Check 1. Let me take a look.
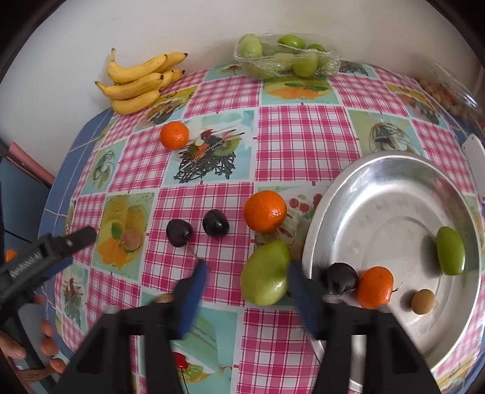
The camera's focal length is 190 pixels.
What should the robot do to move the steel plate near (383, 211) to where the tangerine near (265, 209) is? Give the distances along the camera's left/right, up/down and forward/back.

left 12.3 centimeters / up 0.1 centimeters / back 0.4 centimeters

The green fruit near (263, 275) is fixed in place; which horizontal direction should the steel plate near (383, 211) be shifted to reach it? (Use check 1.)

left

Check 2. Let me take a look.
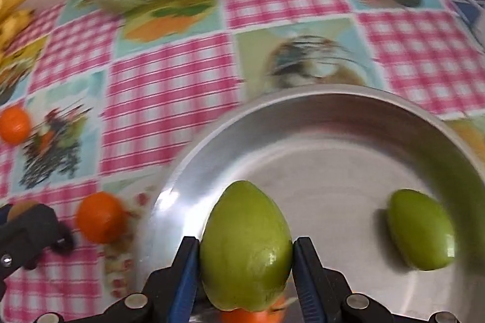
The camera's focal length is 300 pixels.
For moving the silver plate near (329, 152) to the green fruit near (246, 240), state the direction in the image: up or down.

down

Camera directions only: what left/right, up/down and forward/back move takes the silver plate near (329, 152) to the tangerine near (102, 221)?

left 15.1 centimeters / down 4.5 centimeters / back 2.3 centimeters

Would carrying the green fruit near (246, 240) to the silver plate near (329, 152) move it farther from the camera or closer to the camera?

farther

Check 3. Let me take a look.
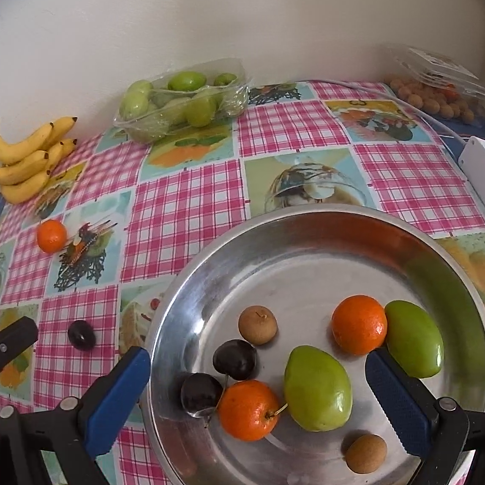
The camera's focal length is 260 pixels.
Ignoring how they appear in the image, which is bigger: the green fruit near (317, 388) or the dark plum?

the green fruit

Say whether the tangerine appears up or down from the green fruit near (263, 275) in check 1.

up

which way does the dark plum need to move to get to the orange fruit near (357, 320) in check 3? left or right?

right

